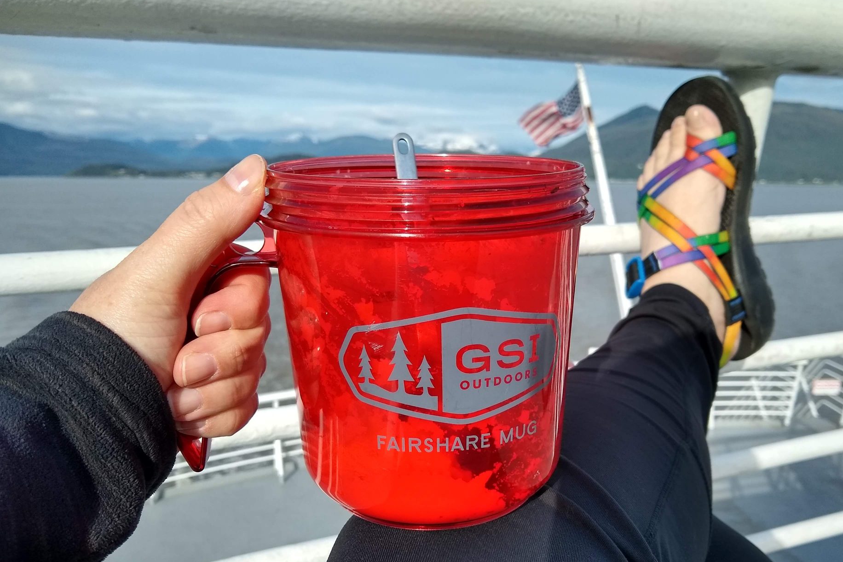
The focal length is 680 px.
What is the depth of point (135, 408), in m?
0.256
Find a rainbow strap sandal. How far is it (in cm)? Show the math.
Pixel: (733, 231)
Edges: (694, 81), (733, 358)
Size in pixels = sqrt((733 - 694)**2 + (358 - 81)**2) = 280 px
Actual size ~ 23.5 cm
Distance = focal length * actual size / size in pixels = 680 * 23.5 / 280 = 57.1 cm
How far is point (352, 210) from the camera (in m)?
0.228
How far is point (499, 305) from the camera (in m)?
0.234
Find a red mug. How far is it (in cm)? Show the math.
Pixel: (424, 327)
Edges: (418, 158), (433, 528)
Size in pixels = sqrt((433 - 418)**2 + (528 - 158)**2) = 370 px
Actual size ~ 13.3 cm
Distance = focal length * actual size / size in pixels = 680 * 13.3 / 370 = 24.4 cm
